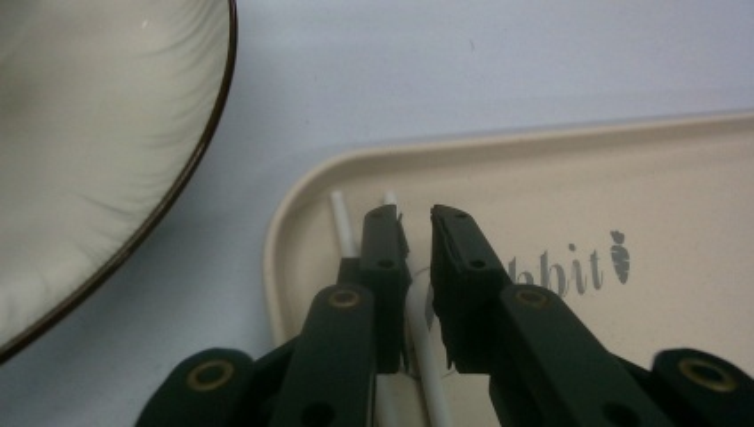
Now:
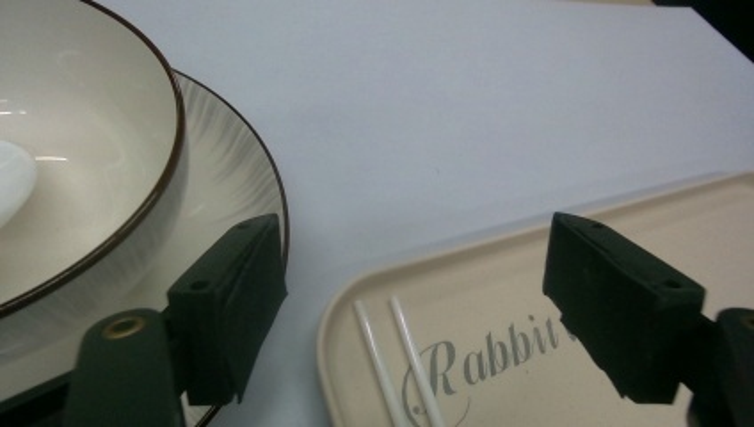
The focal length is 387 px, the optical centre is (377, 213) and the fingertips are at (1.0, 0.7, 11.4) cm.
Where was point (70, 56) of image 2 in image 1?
out of view
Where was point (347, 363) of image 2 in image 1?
[313, 272]
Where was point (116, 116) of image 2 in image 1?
out of view
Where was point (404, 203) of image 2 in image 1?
[419, 78]
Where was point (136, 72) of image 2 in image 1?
out of view
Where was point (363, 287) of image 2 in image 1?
[346, 174]
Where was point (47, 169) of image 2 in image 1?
out of view
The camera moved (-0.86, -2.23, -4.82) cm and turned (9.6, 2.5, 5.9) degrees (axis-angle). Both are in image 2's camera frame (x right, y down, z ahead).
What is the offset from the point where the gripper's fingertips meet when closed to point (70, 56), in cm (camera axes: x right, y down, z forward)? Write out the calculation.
In image 1: out of view, so can't triangulate
Depth ≈ 12.6 cm
Right of the camera = (x - centre x) × depth / focal length = (70 - 377) × 12.6 / 387 = -10.0 cm
Down from the camera = (y - centre y) × depth / focal length = (56 - 213) × 12.6 / 387 = -5.1 cm
Offset = (right, down, depth) - fingertips = (-10.0, -5.1, 12.6) - (1.0, 0.7, 11.4) = (-11.0, -5.8, 1.2) cm
Between the fingers? no
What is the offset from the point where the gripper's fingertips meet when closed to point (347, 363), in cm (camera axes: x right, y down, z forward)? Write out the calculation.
In image 1: (313, 272)
Lens distortion: small
Corrected for the turn = (313, 272) rotated by (-9.6, -2.5, -5.9) degrees = (303, 349)
Disparity in x = 303 - 347 = -44 px
Pixels from centre = 303 - 377 = -74 px
Depth = (focal length × move right - pixels from centre × move ahead) / disparity = (387 × (-0.86) - (-74) × (-4.82)) / (-44) = (-332.82 - 356.68) / (-44) = -689.5 / (-44) = 15.7 cm
Right of the camera = (x - centre x) × depth / focal length = (347 - 377) × 15.7 / 387 = -1.2 cm
Down from the camera = (y - centre y) × depth / focal length = (363 - 213) × 15.7 / 387 = 6.1 cm
Offset = (right, down, depth) - fingertips = (-1.2, 6.1, 15.7) - (1.0, 0.7, 11.4) = (-2.2, 5.4, 4.3) cm
Between the fingers? no
